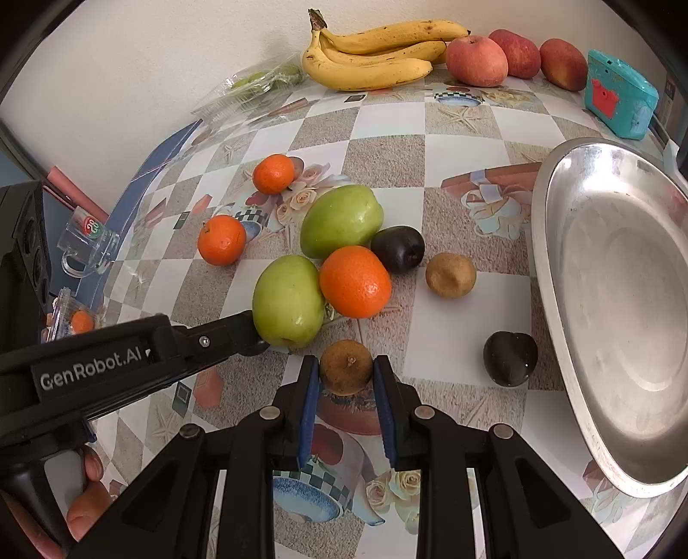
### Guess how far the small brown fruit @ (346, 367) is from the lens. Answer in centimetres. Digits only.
11

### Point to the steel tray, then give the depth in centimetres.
(555, 267), 11 centimetres

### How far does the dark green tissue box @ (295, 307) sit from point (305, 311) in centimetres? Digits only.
not in this picture

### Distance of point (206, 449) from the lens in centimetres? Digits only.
6

